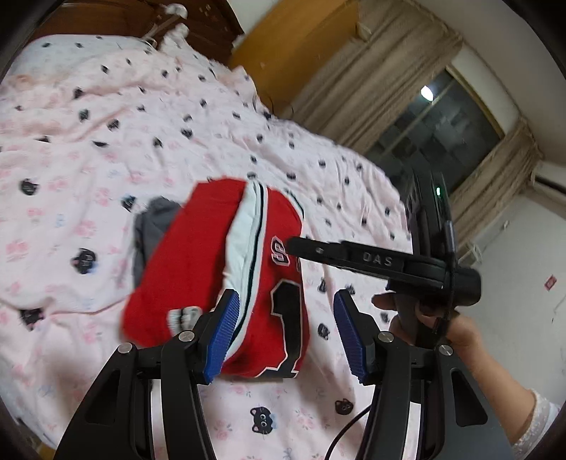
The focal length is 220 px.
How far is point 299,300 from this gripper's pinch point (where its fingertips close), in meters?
0.082

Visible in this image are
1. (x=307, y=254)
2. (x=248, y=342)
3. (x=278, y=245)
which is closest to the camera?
(x=248, y=342)

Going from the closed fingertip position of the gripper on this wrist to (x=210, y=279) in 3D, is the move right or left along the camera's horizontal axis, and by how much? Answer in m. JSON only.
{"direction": "left", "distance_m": 0.058}

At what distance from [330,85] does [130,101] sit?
1.891 meters

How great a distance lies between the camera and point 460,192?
166.2 cm

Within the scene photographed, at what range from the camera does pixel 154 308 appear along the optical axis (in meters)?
0.129

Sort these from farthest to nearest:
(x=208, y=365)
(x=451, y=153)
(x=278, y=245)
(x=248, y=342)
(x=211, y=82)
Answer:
(x=451, y=153), (x=211, y=82), (x=278, y=245), (x=248, y=342), (x=208, y=365)

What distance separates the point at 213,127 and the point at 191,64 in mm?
488

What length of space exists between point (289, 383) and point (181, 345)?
0.189m

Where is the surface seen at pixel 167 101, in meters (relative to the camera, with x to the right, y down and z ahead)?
(-0.343, -0.406, 0.479)

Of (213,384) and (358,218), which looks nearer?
(213,384)

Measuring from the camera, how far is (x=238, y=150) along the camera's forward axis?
588 millimetres

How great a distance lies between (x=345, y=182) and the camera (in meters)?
0.810

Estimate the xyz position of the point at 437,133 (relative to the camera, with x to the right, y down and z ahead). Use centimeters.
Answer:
(158.1, -107.0, 161.7)

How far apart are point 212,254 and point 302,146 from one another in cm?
69.1

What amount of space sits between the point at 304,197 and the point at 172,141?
0.412 meters

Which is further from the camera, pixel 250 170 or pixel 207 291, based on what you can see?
pixel 250 170

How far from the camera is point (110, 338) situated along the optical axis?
4.85 inches

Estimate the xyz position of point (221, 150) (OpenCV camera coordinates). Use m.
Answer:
(-0.157, -0.223, 0.506)

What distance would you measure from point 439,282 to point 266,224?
0.167 m

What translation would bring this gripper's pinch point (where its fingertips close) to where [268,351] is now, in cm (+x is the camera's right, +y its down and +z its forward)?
(-1.1, 5.5, 2.5)

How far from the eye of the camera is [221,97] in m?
0.650

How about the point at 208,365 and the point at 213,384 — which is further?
the point at 213,384

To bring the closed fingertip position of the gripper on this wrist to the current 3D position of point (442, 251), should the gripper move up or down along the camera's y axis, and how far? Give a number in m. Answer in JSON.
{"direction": "up", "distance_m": 0.025}

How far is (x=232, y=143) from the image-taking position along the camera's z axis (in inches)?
23.26

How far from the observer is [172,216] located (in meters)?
0.214

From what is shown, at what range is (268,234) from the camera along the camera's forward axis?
21.7cm
